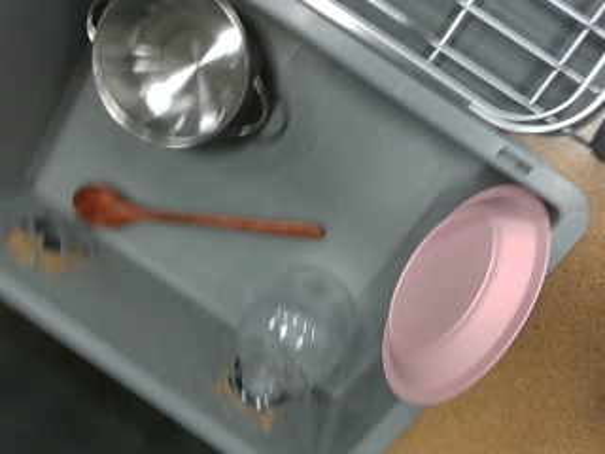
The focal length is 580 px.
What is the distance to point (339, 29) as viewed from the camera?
1.090ft

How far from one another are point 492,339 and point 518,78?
0.625 ft

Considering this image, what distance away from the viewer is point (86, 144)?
514 mm

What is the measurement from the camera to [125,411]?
57.3 cm

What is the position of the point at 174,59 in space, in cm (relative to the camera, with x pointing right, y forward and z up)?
(-11.2, 47.3, 13.5)

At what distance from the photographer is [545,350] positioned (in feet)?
1.707

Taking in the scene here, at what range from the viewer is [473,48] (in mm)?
407

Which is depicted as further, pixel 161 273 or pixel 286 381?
pixel 161 273

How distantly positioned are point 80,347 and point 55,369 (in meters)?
0.171

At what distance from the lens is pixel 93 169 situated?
0.519 meters

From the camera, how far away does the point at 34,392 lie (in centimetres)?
53.9

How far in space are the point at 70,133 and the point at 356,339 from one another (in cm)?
31.0

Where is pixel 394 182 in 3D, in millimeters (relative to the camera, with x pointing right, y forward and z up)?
(66, 464, 35)

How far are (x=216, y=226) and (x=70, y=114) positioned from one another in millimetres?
160

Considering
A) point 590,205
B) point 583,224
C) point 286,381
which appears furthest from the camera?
point 590,205

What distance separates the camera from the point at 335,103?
457 millimetres

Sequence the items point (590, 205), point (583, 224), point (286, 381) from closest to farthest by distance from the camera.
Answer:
point (583, 224), point (286, 381), point (590, 205)

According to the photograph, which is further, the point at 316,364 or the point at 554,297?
the point at 554,297

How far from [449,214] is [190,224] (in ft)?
0.729

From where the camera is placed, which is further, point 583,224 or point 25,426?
point 25,426

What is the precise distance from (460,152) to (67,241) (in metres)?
0.335

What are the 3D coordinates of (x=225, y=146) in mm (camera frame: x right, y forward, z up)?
(-73, 487, 67)

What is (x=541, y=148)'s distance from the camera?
471 millimetres
